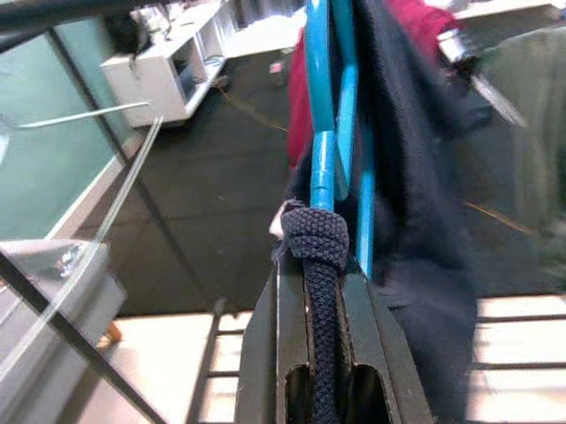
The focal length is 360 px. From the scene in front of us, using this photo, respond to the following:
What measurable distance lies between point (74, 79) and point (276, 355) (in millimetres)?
725

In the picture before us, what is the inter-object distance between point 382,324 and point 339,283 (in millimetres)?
13

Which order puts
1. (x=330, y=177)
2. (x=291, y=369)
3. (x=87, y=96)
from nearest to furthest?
(x=291, y=369) → (x=330, y=177) → (x=87, y=96)

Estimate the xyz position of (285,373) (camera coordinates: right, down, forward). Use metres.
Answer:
(0.000, 0.030, 0.063)

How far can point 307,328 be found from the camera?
7.0cm

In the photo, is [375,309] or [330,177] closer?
[375,309]

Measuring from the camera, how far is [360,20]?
0.477ft

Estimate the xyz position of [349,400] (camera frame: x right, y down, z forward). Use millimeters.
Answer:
(13, 39, 69)

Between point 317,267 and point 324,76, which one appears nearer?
point 317,267

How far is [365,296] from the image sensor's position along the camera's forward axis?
0.078m

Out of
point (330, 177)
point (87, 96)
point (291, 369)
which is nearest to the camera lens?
point (291, 369)

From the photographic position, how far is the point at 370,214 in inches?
5.96

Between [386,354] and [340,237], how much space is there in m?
0.028

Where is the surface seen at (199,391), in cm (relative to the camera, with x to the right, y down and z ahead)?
(-19.4, 43.3, 81.6)

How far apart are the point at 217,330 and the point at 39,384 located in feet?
1.247

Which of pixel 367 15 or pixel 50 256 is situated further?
pixel 50 256

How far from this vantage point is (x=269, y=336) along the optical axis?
0.231 ft

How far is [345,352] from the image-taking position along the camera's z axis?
6.9 centimetres

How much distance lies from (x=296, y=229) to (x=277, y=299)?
17 mm

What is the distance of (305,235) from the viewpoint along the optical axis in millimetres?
84

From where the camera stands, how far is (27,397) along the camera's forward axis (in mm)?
693

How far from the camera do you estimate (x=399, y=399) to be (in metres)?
0.062
